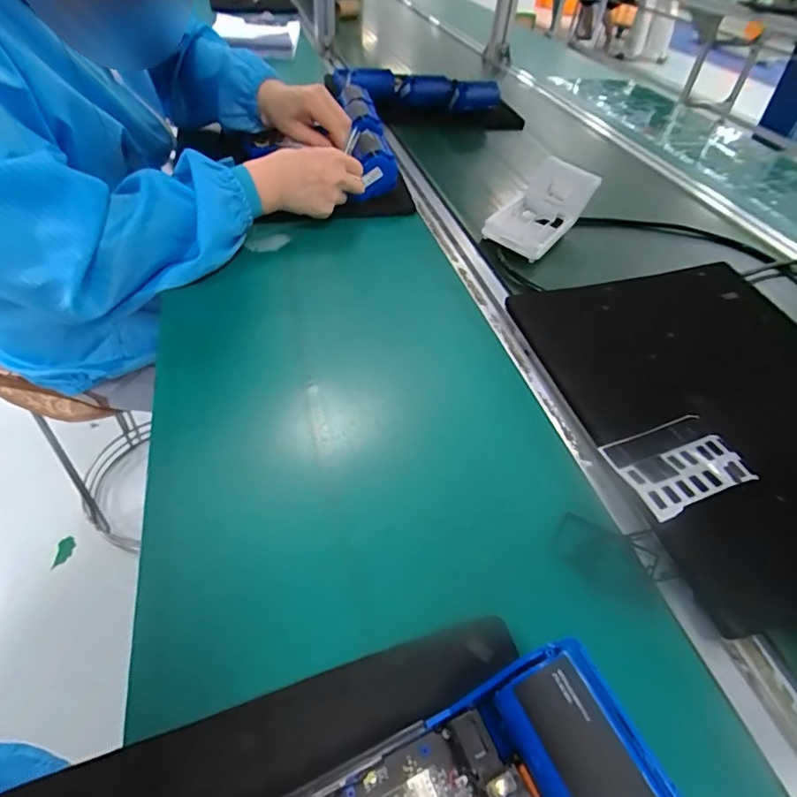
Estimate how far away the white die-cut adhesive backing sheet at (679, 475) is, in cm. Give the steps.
Opposite edges: (598, 448), (758, 479)
Physical size ≈ 11.8 cm
Size in pixels = √((758 − 598)² + (479 − 448)²) = 163 px
Focal length ≈ 490 px
Distance from the camera = focal length × physical size / size in pixels = 490 × 11.8 / 163 = 35.5 cm
